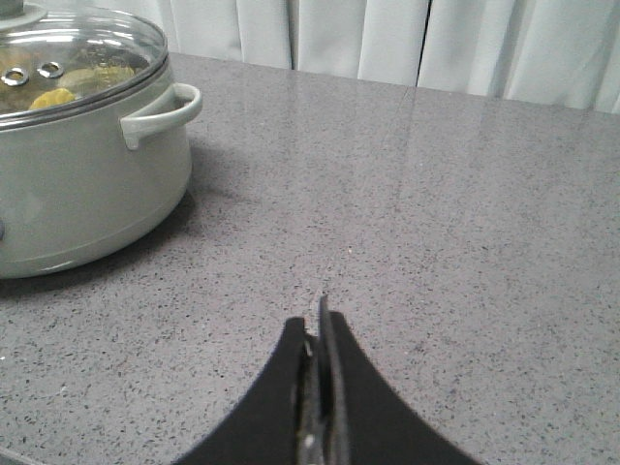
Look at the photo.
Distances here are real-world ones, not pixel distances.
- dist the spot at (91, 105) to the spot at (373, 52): 50.2 cm
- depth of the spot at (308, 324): 10.7 cm
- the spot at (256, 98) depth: 67.7 cm
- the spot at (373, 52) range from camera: 72.1 cm
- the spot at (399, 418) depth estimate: 7.2 cm
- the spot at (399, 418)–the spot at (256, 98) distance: 64.4 cm
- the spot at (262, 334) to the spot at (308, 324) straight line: 24.1 cm
